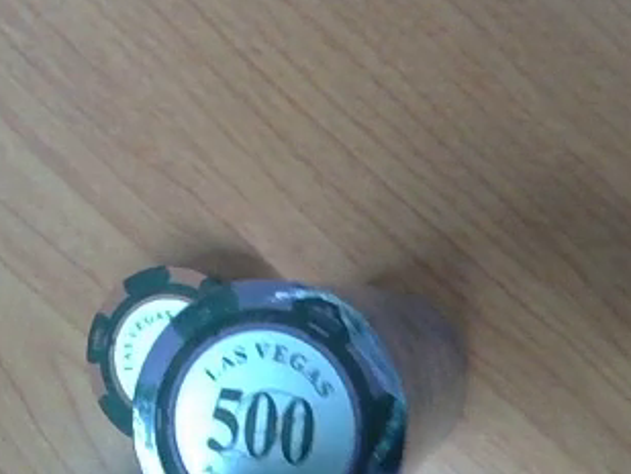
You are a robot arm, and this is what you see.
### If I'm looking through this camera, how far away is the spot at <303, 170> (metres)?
Roughly 0.184 m from the viewpoint.

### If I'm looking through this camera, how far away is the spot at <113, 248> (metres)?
Roughly 0.196 m from the viewpoint.

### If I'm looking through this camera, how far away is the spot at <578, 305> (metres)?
Roughly 0.162 m from the viewpoint.

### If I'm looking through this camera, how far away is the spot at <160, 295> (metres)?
Roughly 0.176 m from the viewpoint.

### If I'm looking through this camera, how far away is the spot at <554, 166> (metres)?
Roughly 0.167 m from the viewpoint.

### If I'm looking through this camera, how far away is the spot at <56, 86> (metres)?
Roughly 0.205 m from the viewpoint.

